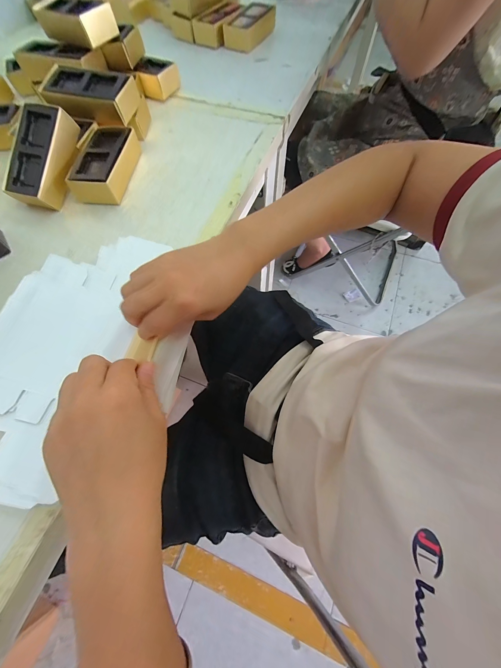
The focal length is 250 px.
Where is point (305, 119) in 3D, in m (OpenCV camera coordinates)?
(0.163, -0.636, 0.741)

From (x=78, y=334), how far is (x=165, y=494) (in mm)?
231

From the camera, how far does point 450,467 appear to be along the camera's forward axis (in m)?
0.162

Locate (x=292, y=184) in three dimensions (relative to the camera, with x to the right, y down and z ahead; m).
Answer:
(0.139, -0.501, 0.837)

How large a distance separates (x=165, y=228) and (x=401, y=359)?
0.301 m

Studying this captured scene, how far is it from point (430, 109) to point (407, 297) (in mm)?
704

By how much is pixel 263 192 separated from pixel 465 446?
0.462 metres

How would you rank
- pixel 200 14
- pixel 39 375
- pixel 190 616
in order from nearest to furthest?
pixel 39 375 < pixel 200 14 < pixel 190 616

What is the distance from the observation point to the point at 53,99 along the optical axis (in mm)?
343

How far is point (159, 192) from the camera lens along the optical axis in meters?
0.348

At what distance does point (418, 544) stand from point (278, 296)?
39.5 centimetres

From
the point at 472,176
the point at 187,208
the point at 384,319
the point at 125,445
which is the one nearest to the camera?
the point at 125,445

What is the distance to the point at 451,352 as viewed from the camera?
0.175 metres

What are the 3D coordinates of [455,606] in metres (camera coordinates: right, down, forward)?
(0.099, 0.132, 0.121)

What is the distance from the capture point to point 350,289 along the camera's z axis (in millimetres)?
1092

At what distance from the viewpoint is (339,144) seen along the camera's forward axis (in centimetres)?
66.3

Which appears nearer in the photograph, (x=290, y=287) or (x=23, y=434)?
(x=23, y=434)

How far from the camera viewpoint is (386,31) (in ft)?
1.489

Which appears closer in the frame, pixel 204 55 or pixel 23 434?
pixel 23 434

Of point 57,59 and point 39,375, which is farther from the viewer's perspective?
point 57,59

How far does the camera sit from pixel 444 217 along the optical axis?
218mm

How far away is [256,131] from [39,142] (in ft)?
0.960

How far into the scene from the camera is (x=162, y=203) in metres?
0.339
